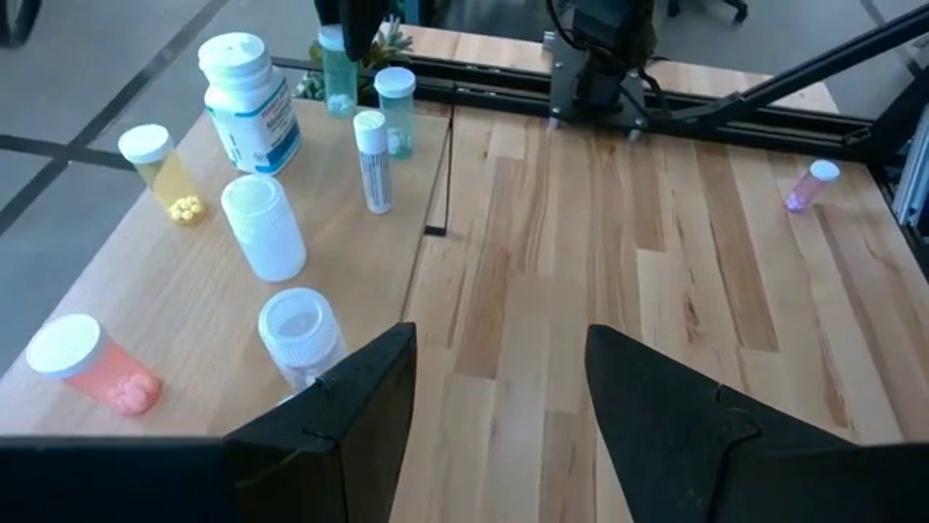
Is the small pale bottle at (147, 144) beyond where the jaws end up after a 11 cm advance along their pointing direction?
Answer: Yes
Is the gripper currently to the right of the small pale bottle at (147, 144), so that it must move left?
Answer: Yes
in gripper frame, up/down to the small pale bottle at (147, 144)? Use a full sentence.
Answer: For the arm to point straight at the small pale bottle at (147, 144), its up/down shift in the gripper's own frame is 3.0 cm up.
